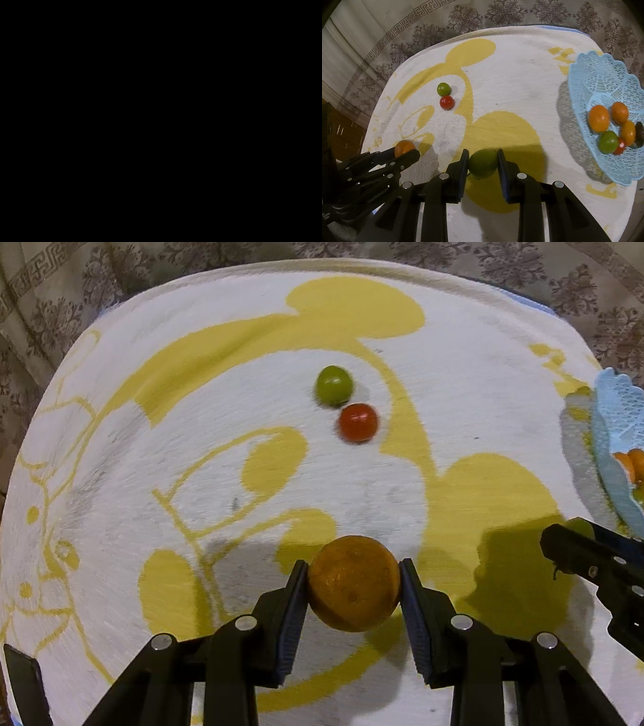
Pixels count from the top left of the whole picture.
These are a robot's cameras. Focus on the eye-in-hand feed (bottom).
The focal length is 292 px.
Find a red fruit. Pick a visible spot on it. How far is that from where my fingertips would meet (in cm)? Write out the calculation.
Where the fingertips would meet: pixel (353, 568), depth ≈ 13.1 cm
Red fruit: pixel (358, 422), depth ≈ 19.4 cm
Forward = object depth - fingertip depth = 19.4 - 13.1 = 6.3 cm
Right of the fingertips ≈ 0.3 cm
Down from the fingertips ≈ -8.3 cm
Straight-line distance = sqrt(forward^2 + right^2 + down^2) = sqrt(6.3^2 + 0.3^2 + (-8.3)^2) = 10.4 cm
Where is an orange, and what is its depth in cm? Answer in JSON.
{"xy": [353, 584], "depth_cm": 10.1}
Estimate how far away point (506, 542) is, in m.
0.193
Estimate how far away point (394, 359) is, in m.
0.241
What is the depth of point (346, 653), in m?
0.159
